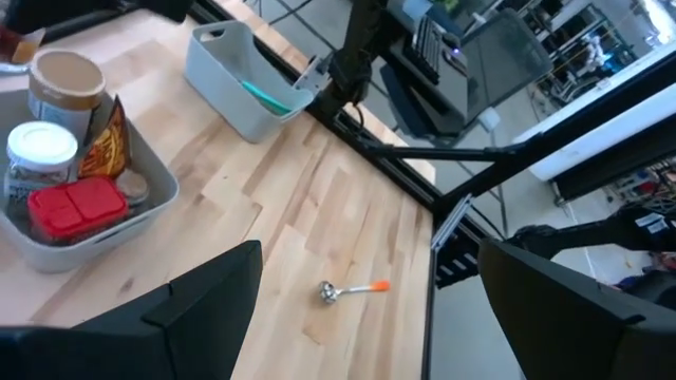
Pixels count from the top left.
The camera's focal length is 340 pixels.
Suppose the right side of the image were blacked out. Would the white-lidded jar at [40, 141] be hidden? No.
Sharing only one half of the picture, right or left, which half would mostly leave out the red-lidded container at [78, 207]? Right.
